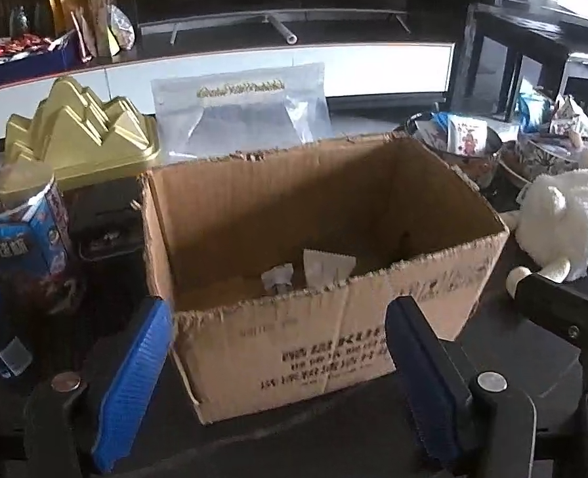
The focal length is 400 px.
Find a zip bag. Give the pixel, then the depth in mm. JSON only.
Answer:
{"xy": [244, 115], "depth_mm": 447}

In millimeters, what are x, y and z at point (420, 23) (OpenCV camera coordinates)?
(581, -947, 1553)

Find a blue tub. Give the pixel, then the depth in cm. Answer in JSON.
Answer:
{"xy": [27, 226], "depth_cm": 29.0}

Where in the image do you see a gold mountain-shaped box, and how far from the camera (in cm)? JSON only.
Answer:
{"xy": [80, 141], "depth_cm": 38.5}

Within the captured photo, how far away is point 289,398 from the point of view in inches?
11.89

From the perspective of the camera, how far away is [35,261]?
0.310 m

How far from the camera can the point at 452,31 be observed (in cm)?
140.1

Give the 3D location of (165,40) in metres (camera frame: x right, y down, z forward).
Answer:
(-0.476, -0.727, 1.305)

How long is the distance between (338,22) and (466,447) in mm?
1719

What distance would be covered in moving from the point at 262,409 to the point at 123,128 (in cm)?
32.2

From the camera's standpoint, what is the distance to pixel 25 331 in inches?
12.44

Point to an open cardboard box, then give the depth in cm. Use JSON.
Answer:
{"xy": [316, 345], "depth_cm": 25.1}

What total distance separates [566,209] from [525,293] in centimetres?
32.2

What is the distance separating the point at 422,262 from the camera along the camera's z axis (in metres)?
0.229

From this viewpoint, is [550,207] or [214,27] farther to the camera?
[214,27]

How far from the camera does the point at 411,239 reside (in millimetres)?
378

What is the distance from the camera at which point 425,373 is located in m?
0.090

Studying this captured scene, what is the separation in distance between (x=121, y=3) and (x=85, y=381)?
61.52 inches

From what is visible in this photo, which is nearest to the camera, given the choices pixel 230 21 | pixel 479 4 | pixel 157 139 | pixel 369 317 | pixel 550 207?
pixel 369 317

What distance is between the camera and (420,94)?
1477 millimetres
